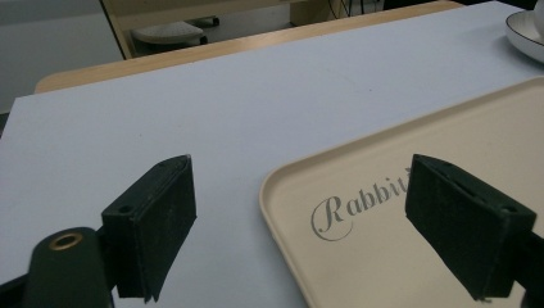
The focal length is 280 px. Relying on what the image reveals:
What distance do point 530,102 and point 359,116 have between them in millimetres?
187

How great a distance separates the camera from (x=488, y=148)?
24.8 cm

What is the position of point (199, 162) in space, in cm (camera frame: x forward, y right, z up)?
(24.3, -6.3, -0.7)

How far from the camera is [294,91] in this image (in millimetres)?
319

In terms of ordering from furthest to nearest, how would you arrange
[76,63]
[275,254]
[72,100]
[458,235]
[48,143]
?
[76,63] > [72,100] > [48,143] > [275,254] > [458,235]

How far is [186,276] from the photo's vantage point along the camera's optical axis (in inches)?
6.82

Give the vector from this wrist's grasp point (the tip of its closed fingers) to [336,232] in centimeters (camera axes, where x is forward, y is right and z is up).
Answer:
(7.8, 3.5, -4.7)

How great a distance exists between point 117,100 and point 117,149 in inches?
3.43

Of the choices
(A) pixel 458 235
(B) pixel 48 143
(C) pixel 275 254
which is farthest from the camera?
(B) pixel 48 143

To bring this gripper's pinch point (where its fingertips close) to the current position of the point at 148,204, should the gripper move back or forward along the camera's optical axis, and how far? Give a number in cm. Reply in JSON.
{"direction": "back", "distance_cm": 4.5}

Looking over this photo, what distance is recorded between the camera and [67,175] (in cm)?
23.5

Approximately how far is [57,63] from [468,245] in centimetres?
147.5

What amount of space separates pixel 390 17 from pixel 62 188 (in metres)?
0.591

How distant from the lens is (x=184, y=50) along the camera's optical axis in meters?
0.442

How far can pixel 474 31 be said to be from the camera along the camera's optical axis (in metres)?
0.436

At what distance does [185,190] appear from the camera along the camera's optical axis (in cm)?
9.0

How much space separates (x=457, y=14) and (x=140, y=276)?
2.049 ft

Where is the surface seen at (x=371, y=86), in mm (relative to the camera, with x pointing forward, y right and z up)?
(325, 116, 79)

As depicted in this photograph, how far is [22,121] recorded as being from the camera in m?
0.290

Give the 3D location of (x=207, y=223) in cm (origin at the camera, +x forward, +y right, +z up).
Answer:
(19.9, -4.7, -5.0)

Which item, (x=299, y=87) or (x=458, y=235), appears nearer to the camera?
(x=458, y=235)

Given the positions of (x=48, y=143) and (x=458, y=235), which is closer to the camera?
(x=458, y=235)

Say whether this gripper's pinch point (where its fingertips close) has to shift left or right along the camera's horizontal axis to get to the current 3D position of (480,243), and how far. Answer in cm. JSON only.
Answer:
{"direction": "right", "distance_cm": 4.2}

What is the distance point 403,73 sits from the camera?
0.345 metres

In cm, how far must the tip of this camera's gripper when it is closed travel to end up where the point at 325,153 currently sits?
12.8

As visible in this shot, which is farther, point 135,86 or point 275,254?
point 135,86
